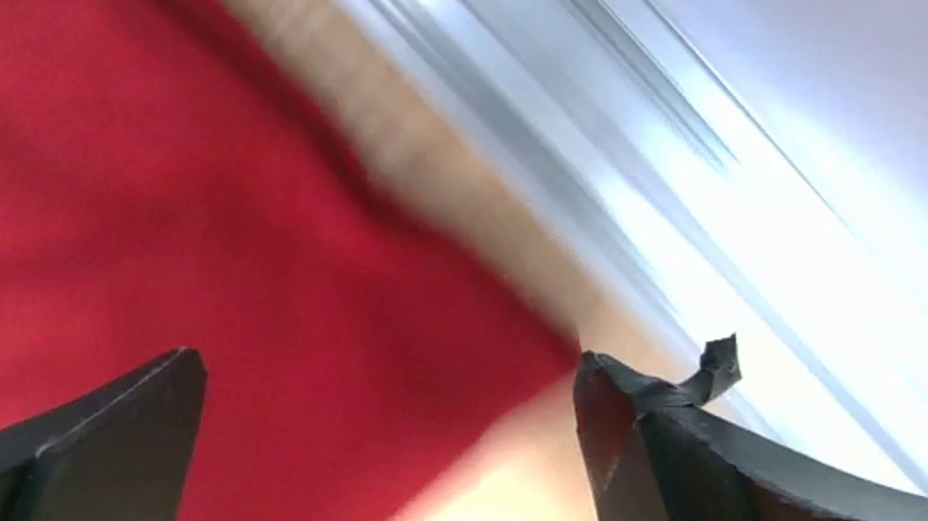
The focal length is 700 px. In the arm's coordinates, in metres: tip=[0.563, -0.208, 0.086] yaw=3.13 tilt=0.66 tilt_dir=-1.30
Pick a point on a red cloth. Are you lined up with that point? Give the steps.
Red cloth: pixel (80, 182)
Spot straight below the gripper: (436, 292)
Gap right in the picture ~ -0.119 m
Gap up in the picture ~ 0.031 m
Picture right, in the arm's axes = (cos(yaw), sin(yaw)) = (cos(3.13), sin(3.13)) = (-1.000, 0.012)
Picture up, in the arm's axes = (-sin(yaw), cos(yaw)) = (-0.012, -1.000)
Move = gap right * picture right + gap up * picture up = -0.119 * (-1.000, 0.012) + 0.031 * (-0.012, -1.000) = (0.119, -0.032) m
Goal = tip + move = (0.563, -0.208) + (0.119, -0.032) = (0.682, -0.240) m
Distance to move = sqrt(0.119**2 + (-0.032)**2) = 0.123 m
Lined up (within 0.02 m)? 0.123 >= 0.02, so no
